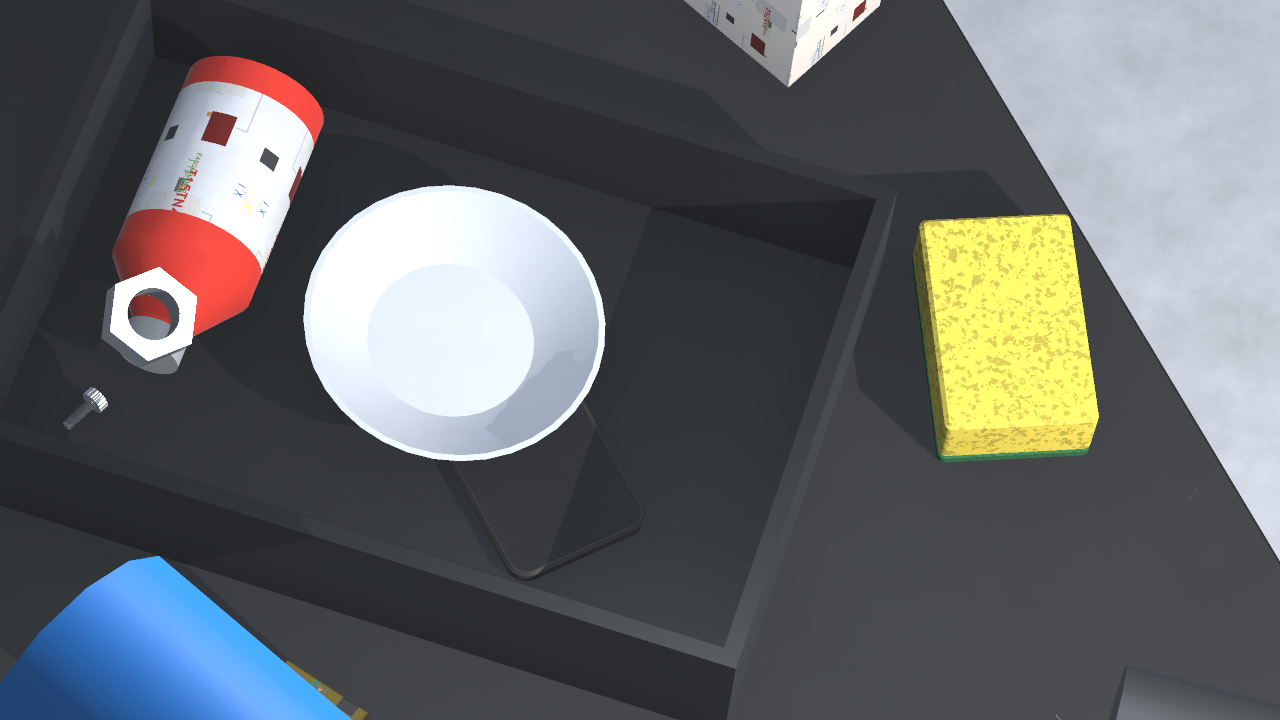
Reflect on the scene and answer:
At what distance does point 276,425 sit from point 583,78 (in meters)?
0.244

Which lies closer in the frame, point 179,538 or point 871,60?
point 179,538

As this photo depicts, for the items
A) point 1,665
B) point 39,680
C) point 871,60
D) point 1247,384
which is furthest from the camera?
point 1247,384

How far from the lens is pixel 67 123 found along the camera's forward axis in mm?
2176

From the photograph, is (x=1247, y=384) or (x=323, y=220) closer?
(x=323, y=220)

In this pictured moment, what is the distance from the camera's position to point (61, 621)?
140.5cm

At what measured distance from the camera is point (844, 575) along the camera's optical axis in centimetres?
217.3

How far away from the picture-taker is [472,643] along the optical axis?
213.3 centimetres

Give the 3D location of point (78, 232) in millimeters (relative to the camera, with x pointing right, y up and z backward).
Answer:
(-270, 61, -2232)

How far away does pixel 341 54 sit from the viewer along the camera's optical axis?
7.287 ft

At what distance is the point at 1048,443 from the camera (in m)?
2.193

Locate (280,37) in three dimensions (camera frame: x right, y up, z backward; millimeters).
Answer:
(-173, 155, -2225)

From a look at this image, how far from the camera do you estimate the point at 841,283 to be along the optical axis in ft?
7.354

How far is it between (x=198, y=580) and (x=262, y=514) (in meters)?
0.081

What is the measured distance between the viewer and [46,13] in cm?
229.1

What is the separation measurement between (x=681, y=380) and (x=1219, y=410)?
100.2cm

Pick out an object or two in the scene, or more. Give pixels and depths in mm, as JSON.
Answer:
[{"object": "nut", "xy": [174, 304], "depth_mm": 2141}, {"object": "bolt", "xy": [90, 404], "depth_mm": 2181}]

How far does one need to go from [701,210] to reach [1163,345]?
979mm
